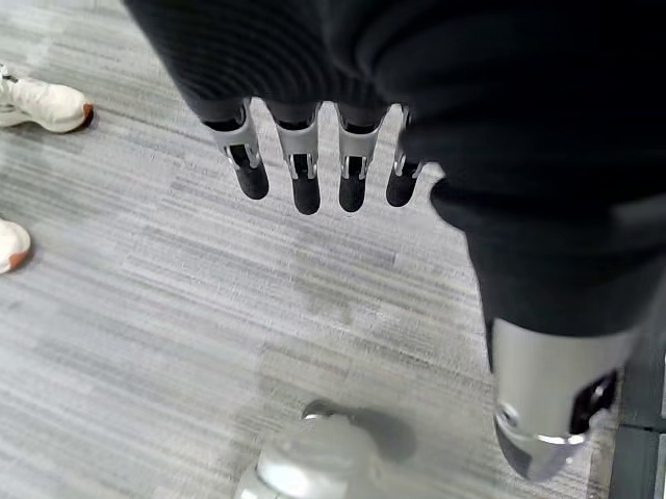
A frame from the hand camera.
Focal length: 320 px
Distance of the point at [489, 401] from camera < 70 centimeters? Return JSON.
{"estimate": true}
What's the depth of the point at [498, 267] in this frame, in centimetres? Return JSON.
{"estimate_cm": 6.4}
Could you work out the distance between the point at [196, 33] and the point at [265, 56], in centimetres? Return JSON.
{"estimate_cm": 1.4}
